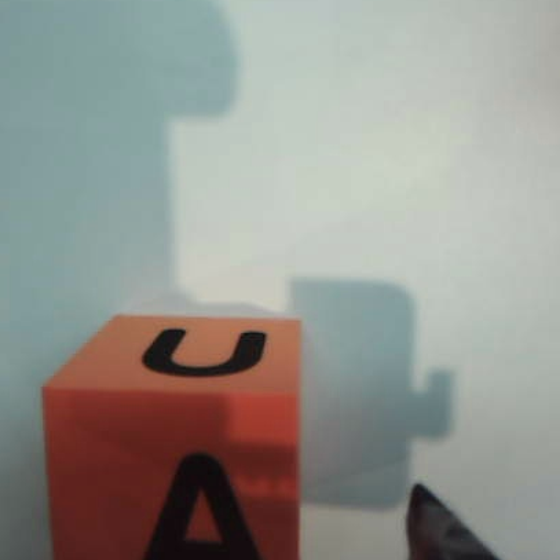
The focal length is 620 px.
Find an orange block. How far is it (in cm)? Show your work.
Location: (174, 453)
Endpoints: (46, 449), (297, 449)
Apparent span = 297 - 46 = 251 px
True span: about 5.1 cm
Distance from the camera = focal length * true span / apparent span = 620 * 5.1 / 251 = 12.6 cm
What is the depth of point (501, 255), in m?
0.16
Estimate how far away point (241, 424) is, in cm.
12.1
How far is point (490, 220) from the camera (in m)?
0.15
